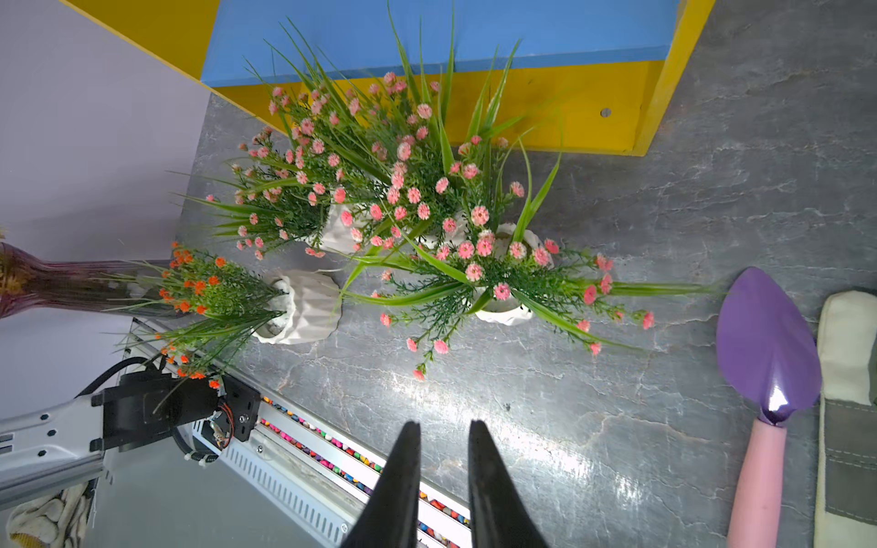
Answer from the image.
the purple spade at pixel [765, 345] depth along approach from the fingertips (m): 0.124
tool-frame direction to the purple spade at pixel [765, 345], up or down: down
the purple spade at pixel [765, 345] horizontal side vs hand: right
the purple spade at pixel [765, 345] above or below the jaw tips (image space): above
